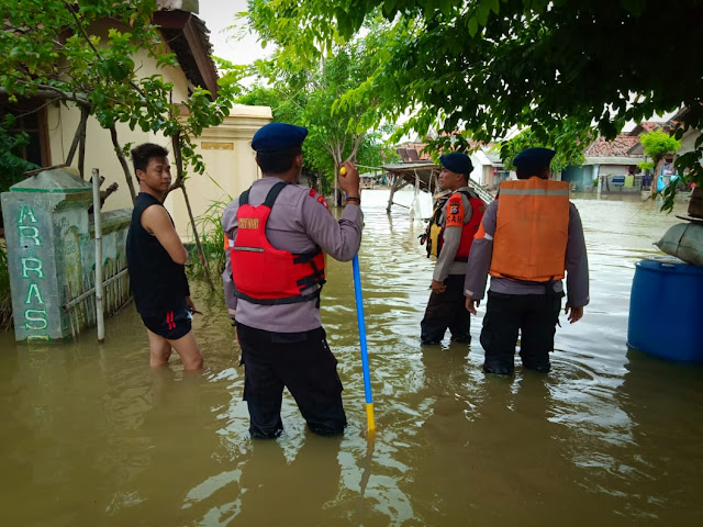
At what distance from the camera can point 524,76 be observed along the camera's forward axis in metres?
4.46

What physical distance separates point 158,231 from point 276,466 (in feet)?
5.95

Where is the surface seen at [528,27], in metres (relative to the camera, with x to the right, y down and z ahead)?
(1.80, -2.39, 5.38)

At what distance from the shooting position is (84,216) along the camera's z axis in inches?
208

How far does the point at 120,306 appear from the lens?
6105mm

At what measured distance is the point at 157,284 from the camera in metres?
3.84

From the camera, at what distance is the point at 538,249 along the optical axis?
3883 mm

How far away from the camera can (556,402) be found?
149 inches

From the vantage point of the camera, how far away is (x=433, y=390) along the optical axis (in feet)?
13.1

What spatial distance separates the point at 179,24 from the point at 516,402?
6.37m

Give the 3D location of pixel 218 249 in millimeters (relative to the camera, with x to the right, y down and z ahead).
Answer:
(-1887, -194, 7508)

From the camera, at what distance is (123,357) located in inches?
181

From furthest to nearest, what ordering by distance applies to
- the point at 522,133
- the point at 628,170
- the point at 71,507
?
1. the point at 628,170
2. the point at 522,133
3. the point at 71,507

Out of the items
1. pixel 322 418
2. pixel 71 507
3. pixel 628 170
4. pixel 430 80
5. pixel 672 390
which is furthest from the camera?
pixel 628 170

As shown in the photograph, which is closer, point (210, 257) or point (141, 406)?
point (141, 406)

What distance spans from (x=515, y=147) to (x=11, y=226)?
19.1 feet

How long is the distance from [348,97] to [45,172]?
3.20m

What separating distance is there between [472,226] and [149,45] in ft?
11.9

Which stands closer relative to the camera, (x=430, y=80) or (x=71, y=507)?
(x=71, y=507)

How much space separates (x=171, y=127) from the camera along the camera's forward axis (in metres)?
5.26

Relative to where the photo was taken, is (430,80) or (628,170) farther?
(628,170)

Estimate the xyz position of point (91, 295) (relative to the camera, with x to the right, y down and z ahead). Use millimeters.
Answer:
(-2620, 327, 5355)

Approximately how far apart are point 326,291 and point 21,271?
12.5 feet
